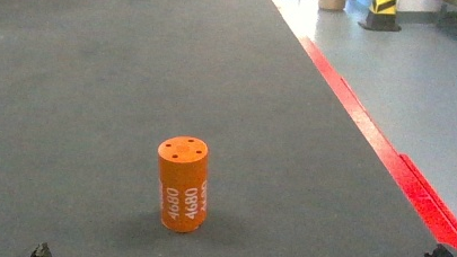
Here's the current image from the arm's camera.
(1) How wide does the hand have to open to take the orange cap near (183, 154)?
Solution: 4.0 cm.
